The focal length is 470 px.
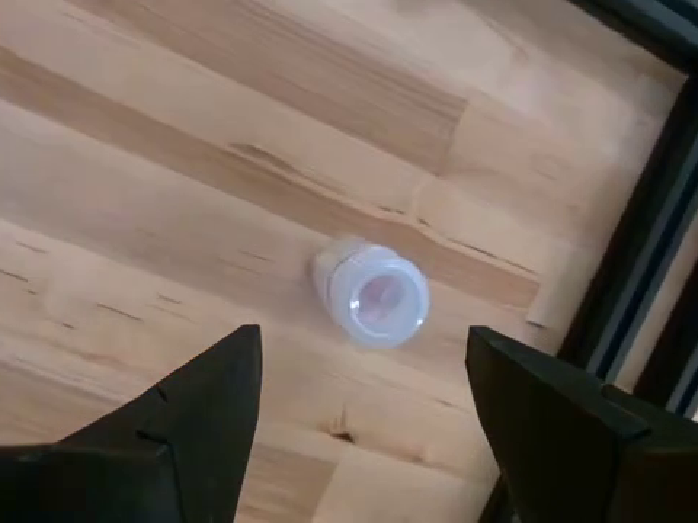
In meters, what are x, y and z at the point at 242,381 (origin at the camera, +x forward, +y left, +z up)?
(0.085, 0.020, -0.022)

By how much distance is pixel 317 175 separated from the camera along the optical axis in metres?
0.205

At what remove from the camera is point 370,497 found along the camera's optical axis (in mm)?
236

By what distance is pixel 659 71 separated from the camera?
0.236 m

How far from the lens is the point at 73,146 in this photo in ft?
0.590

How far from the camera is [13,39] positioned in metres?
0.170

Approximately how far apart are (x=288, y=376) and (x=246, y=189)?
8.7 cm

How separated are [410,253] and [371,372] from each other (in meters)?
0.060

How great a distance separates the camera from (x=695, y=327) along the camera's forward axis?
0.246 metres

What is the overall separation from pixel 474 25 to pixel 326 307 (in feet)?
0.466

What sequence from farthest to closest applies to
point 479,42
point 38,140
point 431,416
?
point 431,416
point 479,42
point 38,140

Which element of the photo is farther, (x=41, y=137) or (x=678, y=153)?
(x=678, y=153)

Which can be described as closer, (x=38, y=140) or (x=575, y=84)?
(x=38, y=140)

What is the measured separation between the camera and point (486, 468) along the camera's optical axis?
0.818ft

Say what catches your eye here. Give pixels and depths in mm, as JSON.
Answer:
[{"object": "black frame rail", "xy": [640, 265], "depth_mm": 231}, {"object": "white pill bottle", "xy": [371, 295], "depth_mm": 164}]

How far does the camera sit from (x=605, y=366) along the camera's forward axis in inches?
9.45

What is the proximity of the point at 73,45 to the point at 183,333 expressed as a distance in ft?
0.401

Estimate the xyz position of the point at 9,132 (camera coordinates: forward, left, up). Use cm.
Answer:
(17.4, 13.1, 5.0)
